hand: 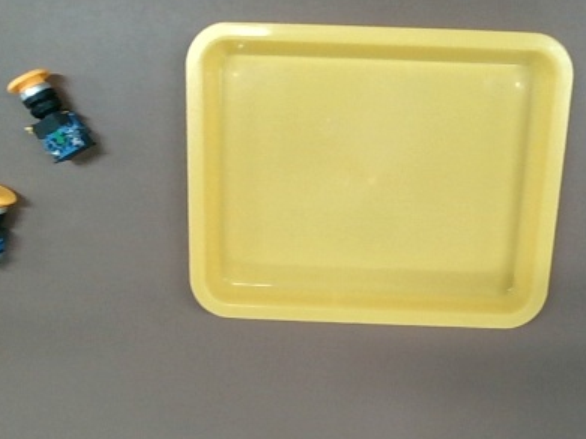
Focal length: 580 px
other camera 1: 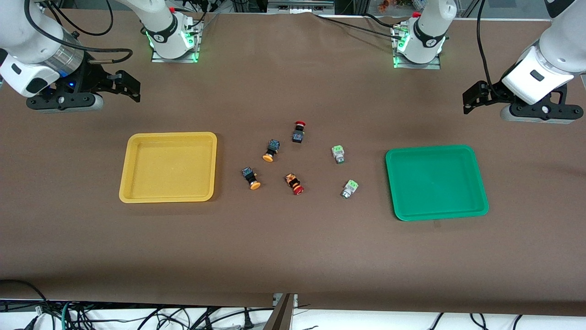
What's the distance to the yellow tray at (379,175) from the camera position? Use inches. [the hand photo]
About 21.3 in from the camera.

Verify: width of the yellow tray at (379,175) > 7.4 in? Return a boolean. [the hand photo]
true

